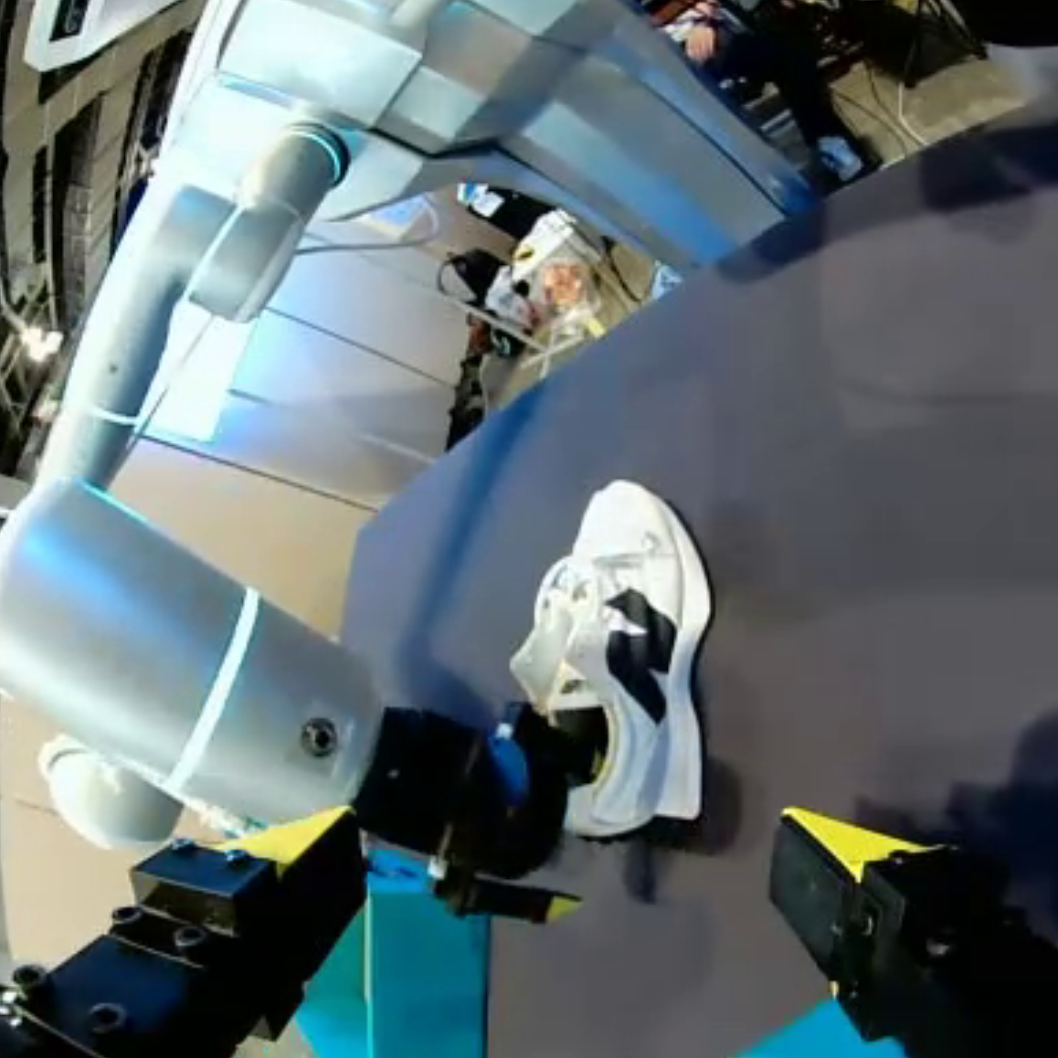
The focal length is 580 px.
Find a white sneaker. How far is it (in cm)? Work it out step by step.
Position in the image: (620, 612)
Edges: (517, 654), (692, 663)
Size in pixels = sqrt((692 - 517)^2 + (663 - 654)^2) = 175 px
True size ≈ 13.0 cm
Distance from the camera = focal length * true size / size in pixels = 580 * 13.0 / 175 = 43.1 cm
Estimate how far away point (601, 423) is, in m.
0.618
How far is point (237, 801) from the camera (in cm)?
20.4
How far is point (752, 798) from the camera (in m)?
0.372
